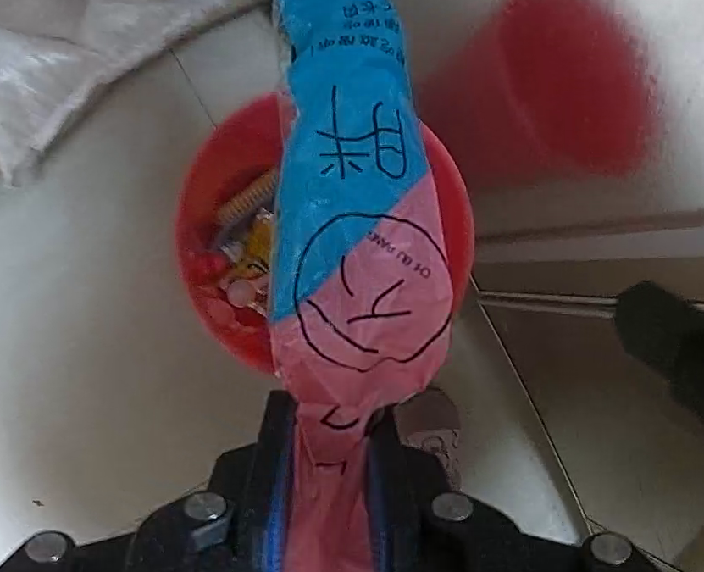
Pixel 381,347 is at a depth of 107 millimeters.
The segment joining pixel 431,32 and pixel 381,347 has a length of 342 millimeters.
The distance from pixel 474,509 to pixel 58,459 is 619 millimeters.
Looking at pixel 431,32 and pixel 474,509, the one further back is pixel 431,32.
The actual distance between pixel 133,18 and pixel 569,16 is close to 376 millimeters.
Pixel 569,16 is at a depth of 249 millimeters.
